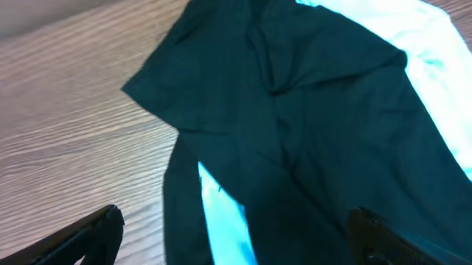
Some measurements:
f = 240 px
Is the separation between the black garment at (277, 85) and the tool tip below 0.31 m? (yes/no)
Yes.

